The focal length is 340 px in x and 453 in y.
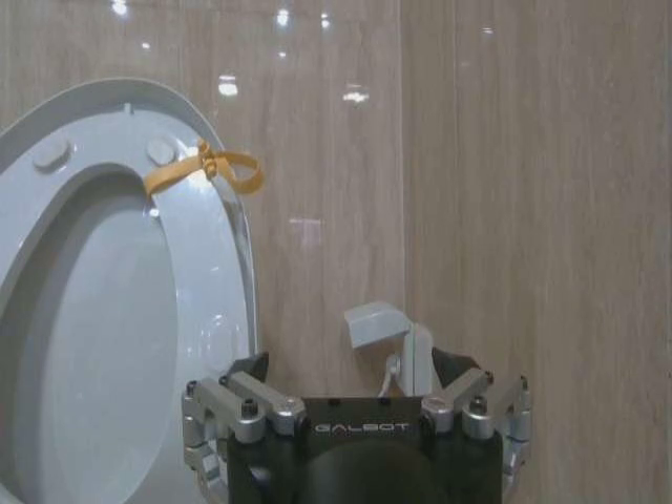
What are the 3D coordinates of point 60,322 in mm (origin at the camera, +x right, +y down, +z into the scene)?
(-345, 59, 415)

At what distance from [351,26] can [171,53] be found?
36.6 cm

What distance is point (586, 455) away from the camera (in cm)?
29.6

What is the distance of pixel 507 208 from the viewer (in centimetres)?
40.9

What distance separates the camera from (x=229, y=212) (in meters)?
0.411

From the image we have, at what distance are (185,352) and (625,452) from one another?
0.401 meters

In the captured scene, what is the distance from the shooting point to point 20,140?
42.9 cm

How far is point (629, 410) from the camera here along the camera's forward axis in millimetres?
257

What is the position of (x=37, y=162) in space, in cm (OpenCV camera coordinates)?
(-36.5, -8.8, 40.6)

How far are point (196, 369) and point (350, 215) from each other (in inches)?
16.42

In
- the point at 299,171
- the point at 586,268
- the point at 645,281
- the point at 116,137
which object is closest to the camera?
the point at 645,281

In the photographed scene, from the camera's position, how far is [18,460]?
37.3 cm

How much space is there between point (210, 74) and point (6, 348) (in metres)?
0.473

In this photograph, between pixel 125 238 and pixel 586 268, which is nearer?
pixel 586 268

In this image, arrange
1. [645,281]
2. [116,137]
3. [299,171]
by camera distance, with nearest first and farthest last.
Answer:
[645,281] → [116,137] → [299,171]

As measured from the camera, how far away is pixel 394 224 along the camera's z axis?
72.5 cm

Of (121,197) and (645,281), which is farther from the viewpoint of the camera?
(121,197)

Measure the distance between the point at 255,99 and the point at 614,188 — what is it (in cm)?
60.3

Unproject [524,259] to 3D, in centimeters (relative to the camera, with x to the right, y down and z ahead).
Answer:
(20.8, 0.1, 37.9)

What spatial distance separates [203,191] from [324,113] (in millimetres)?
367

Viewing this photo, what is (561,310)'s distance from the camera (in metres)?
0.325

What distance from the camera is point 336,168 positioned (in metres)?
0.705
